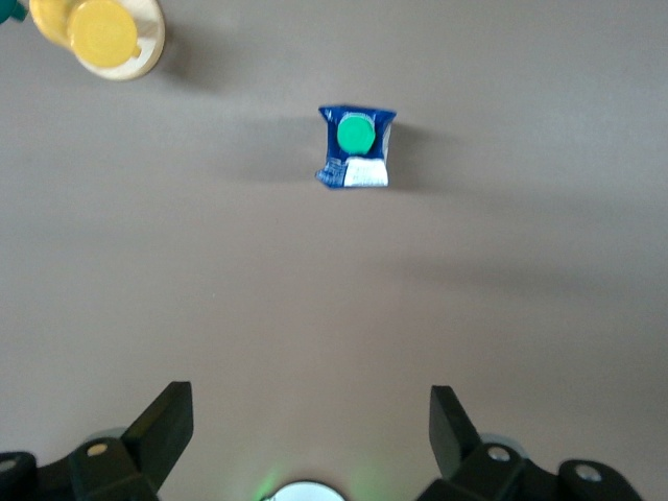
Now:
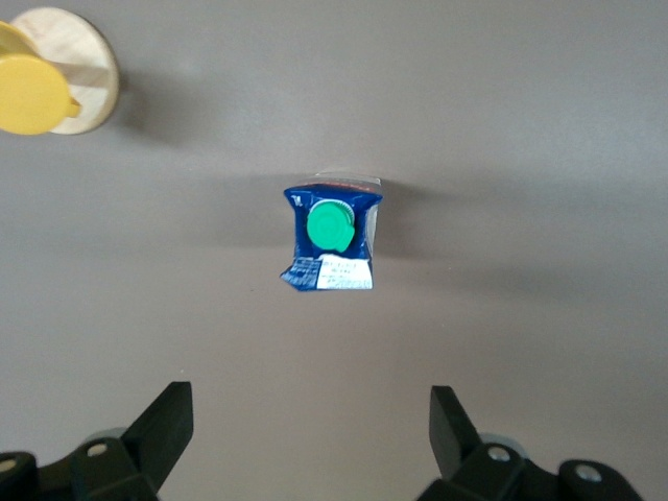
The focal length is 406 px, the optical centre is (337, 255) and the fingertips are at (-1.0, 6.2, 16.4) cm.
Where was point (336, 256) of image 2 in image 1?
[360, 158]
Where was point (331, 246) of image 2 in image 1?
[356, 149]
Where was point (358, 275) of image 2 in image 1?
[377, 173]
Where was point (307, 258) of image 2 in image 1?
[336, 161]
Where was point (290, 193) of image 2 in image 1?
[324, 109]
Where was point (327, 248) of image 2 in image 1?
[352, 152]
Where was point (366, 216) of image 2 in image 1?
[384, 128]
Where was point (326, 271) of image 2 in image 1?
[351, 172]
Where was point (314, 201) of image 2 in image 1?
[343, 115]
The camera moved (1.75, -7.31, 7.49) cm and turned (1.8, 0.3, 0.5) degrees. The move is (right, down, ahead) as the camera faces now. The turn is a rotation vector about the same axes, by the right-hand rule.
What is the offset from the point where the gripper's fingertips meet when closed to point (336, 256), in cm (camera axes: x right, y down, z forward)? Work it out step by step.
Same point in image 1: (360, 158)
Lens distortion: small
Corrected for the turn = (360, 158) rotated by (-1.8, -0.3, -0.5) degrees = (357, 171)
Parallax in y = 171 - 256 = -85 px
Pixels from centre = 171 - 255 = -84 px
Depth = (focal length · move down - pixels from centre · move ahead) / parallax = (406 · (-7.31) - (-84) · 7.49) / (-85) = (-2967.86 - (-629.16)) / (-85) = -2338.7 / (-85) = 27.5 cm
Right of the camera = (x - centre x) · depth / focal length = (336 - 337) · 27.5 / 406 = -0.1 cm
Down from the camera = (y - centre y) · depth / focal length = (256 - 255) · 27.5 / 406 = 0.1 cm
Offset = (right, down, depth) - fingertips = (-0.1, 0.1, 27.5) - (-1.0, 6.2, 16.4) = (0.9, -6.1, 11.1) cm
If I closed now, would that point be between the fingertips? no
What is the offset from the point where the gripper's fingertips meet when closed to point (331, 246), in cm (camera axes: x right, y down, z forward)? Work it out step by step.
Same point in image 1: (356, 149)
Lens distortion: small
Corrected for the turn = (356, 149) rotated by (-1.8, -0.3, -0.5) degrees = (353, 162)
Parallax in y = 162 - 246 = -84 px
Pixels from centre = 162 - 255 = -93 px
Depth = (focal length · move down - pixels from centre · move ahead) / parallax = (406 · (-7.31) - (-93) · 7.49) / (-84) = (-2967.86 - (-696.57)) / (-84) = -2271.29 / (-84) = 27.0 cm
Right of the camera = (x - centre x) · depth / focal length = (331 - 337) · 27.0 / 406 = -0.4 cm
Down from the camera = (y - centre y) · depth / focal length = (246 - 255) · 27.0 / 406 = -0.6 cm
Offset = (right, down, depth) - fingertips = (-0.4, -0.6, 27.0) - (-1.0, 6.2, 16.4) = (0.6, -6.8, 10.6) cm
If I closed now, would that point be between the fingertips? no
